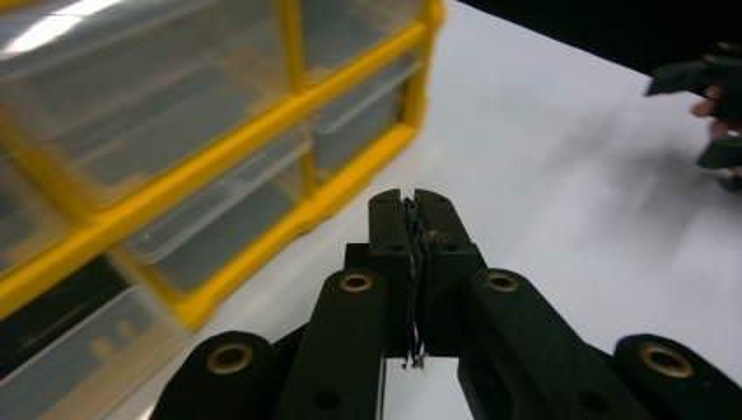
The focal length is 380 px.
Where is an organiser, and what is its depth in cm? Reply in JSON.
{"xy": [186, 238], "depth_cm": 18.8}
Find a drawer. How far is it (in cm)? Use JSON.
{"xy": [347, 25], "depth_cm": 21.6}
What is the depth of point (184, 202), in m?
0.18
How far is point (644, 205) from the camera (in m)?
0.34
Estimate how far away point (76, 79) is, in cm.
12.5
